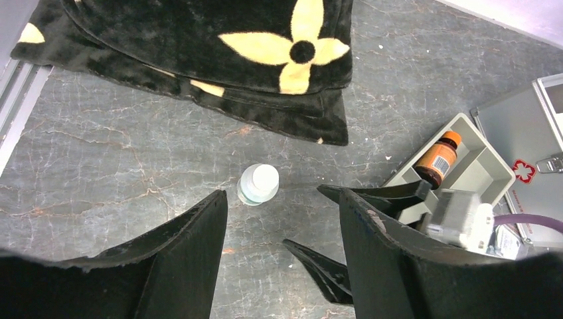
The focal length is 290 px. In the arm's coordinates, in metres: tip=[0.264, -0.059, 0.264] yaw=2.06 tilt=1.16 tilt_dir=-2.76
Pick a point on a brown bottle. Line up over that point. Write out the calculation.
Brown bottle: pixel (437, 161)
Going straight down, the gripper lands at: (242, 222)
Offset right in the image ≈ 0.283 m
Offset up in the image ≈ 0.086 m
Image right, in the arm's axes = (cos(yaw), sin(yaw)) = (cos(2.06), sin(2.06)) = (-0.470, 0.883)
Image up, in the arm's axes = (-sin(yaw), cos(yaw)) = (-0.883, -0.470)
Move = offset right × image right + offset up × image up = 0.283 × (-0.470, 0.883) + 0.086 × (-0.883, -0.470) = (-0.209, 0.209) m
Goal = tip + move = (0.264, -0.059) + (-0.209, 0.209) = (0.055, 0.150) m
Length of the move = √((-0.209)² + 0.209²) = 0.296 m
Lined up before moving (within 0.02 m)? 0.296 ≥ 0.02, so no
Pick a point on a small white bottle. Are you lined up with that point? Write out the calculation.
Small white bottle: pixel (259, 183)
Going straight down, the gripper lands at: (242, 222)
Offset right in the image ≈ 0.009 m
Offset up in the image ≈ 0.035 m
Image right, in the arm's axes = (cos(yaw), sin(yaw)) = (cos(2.06), sin(2.06)) = (-0.470, 0.883)
Image up, in the arm's axes = (-sin(yaw), cos(yaw)) = (-0.883, -0.470)
Move = offset right × image right + offset up × image up = 0.009 × (-0.470, 0.883) + 0.035 × (-0.883, -0.470) = (-0.035, -0.009) m
Goal = tip + move = (0.264, -0.059) + (-0.035, -0.009) = (0.229, -0.068) m
Length of the move = √((-0.035)² + (-0.009)²) = 0.036 m
Lined up (within 0.02 m)? 0.036 ≥ 0.02, so no
